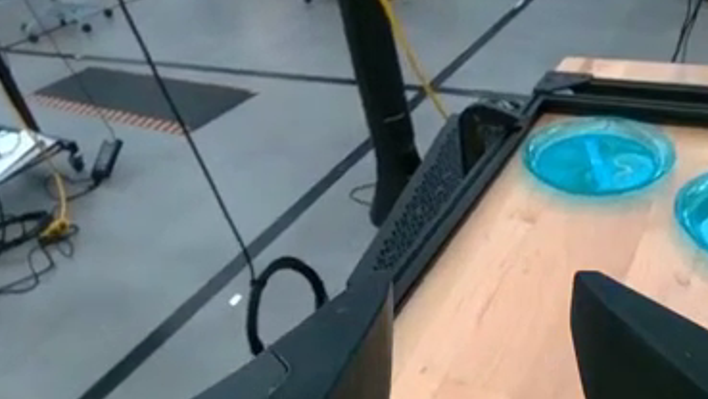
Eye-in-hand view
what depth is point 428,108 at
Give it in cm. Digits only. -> 282.7
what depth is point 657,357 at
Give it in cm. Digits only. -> 7.0
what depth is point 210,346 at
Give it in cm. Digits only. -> 180.4
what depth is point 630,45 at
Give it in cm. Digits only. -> 308.9
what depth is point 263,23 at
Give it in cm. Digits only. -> 438.3
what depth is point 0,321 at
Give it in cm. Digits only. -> 210.5
